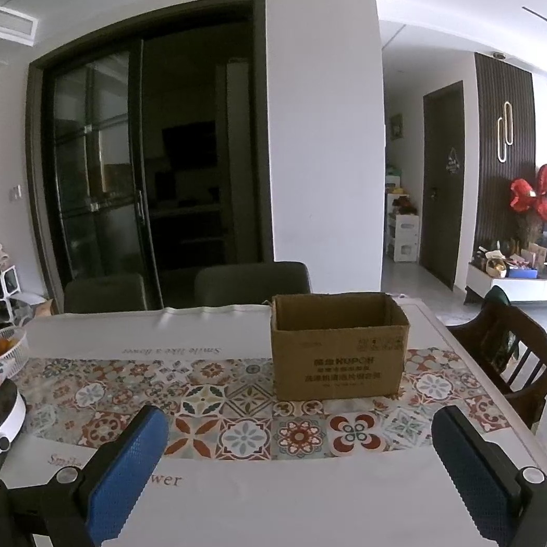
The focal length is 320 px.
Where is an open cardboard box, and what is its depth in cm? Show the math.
Location: (338, 351)
Edges: (271, 347), (407, 345)
Size in the image = sqrt((407 - 271)^2 + (347 - 345)^2) = 136 px
Physical size: about 22.9 cm
Distance = focal length * physical size / size in the image = 320 * 22.9 / 136 = 53.9 cm
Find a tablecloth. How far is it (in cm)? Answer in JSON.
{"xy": [220, 410], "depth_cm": 55.6}
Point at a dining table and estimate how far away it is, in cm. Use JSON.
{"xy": [303, 536], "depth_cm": 33.3}
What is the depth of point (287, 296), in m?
0.630
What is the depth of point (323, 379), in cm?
55.0
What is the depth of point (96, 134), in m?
1.388
